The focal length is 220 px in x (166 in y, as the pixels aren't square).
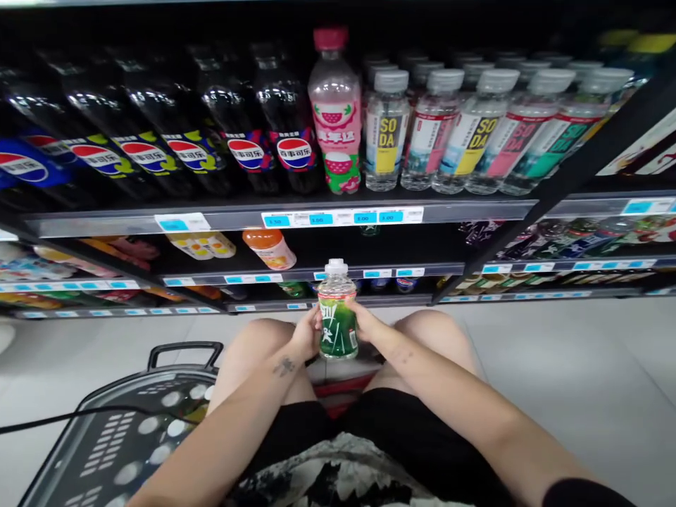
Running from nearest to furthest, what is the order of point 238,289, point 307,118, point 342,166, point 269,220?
1. point 307,118
2. point 342,166
3. point 269,220
4. point 238,289

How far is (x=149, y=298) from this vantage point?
97.0cm

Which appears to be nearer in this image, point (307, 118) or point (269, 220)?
point (307, 118)

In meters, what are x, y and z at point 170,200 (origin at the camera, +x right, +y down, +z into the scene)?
(-0.292, -0.125, 0.418)

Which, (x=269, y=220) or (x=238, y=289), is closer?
(x=269, y=220)

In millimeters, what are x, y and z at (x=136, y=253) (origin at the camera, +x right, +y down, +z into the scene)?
(-536, -1, 649)

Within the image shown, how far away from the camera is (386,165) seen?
1.139 ft

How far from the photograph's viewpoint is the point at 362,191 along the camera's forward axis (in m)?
0.420

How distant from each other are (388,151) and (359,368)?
38.46 inches

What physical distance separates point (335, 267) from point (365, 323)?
0.140m

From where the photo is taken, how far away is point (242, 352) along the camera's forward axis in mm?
423

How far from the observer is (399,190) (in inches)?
16.01

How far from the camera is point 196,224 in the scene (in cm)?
40.2

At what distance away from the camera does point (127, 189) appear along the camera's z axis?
1.291 ft

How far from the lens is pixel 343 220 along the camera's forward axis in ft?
1.276

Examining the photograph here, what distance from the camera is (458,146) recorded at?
302 millimetres

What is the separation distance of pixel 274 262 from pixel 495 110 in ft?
1.818

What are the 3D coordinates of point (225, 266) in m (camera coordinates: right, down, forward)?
(-0.389, 0.060, 0.822)

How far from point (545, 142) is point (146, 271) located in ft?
3.088

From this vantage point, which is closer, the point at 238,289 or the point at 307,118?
the point at 307,118

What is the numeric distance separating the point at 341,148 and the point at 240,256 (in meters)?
0.604

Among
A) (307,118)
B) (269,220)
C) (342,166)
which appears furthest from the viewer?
(269,220)

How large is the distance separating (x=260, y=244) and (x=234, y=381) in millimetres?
337
